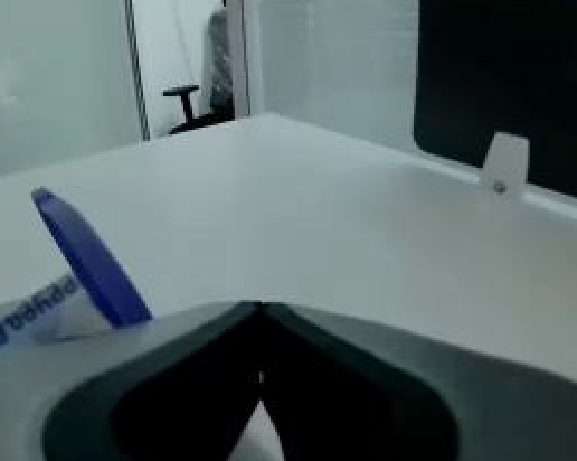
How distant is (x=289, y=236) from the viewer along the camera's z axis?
0.842ft

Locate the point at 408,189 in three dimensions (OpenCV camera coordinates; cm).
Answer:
(10.9, -3.4, 30.1)

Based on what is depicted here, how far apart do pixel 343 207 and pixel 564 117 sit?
190 mm

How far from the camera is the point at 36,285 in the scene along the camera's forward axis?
0.208 meters

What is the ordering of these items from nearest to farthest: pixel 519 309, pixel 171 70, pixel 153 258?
1. pixel 519 309
2. pixel 153 258
3. pixel 171 70

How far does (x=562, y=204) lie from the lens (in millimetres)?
239

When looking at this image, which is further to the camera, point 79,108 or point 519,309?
point 79,108

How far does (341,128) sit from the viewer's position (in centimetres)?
43.8

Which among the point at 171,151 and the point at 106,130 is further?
the point at 106,130

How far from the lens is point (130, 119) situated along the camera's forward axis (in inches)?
49.39

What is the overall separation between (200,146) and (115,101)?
1039 millimetres

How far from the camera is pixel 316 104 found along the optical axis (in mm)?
462

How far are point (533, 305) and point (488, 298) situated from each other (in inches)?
1.06

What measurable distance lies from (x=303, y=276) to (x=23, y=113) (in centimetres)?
138.5

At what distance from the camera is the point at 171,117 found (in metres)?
1.470

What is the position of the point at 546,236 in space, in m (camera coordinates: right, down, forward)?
(0.191, 0.014, 0.226)

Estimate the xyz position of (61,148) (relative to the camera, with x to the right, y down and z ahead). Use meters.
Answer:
(-0.927, -0.288, 1.183)

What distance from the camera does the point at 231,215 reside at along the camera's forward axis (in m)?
0.282

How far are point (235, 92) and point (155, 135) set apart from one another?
1008 millimetres

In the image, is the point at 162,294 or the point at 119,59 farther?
the point at 119,59

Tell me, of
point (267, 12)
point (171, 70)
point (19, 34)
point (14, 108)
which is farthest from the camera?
point (171, 70)

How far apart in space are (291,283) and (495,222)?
164 millimetres

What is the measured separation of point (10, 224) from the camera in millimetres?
261
